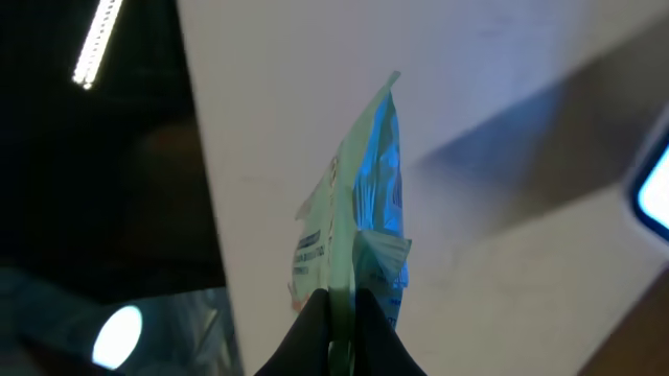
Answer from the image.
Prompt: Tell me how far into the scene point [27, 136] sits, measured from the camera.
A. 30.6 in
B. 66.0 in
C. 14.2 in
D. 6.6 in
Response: C. 14.2 in

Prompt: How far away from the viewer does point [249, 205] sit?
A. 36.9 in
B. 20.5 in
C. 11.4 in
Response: C. 11.4 in

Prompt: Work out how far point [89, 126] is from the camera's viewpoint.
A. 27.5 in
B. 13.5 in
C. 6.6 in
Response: B. 13.5 in

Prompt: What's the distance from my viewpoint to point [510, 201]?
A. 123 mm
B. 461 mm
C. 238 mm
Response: C. 238 mm

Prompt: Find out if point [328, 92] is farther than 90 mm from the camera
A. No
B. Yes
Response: B. Yes

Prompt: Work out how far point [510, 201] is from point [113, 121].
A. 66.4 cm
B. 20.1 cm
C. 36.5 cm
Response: C. 36.5 cm

